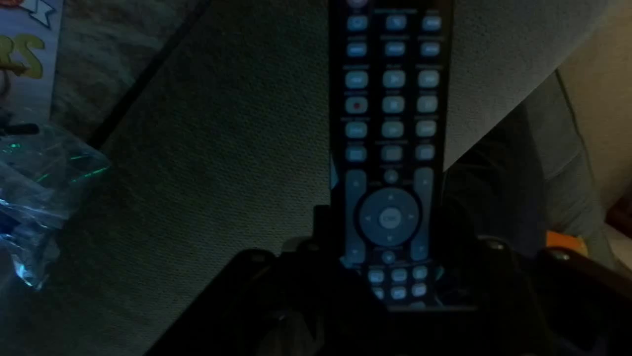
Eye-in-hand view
depth at the black remote control @ 392,123 = 14 cm
depth at the point at 386,115 = 14 cm
depth at the point at 600,83 = 74 cm
depth at the point at 82,189 = 27 cm
depth at the point at 209,168 = 25 cm
depth at the point at 491,211 = 40 cm
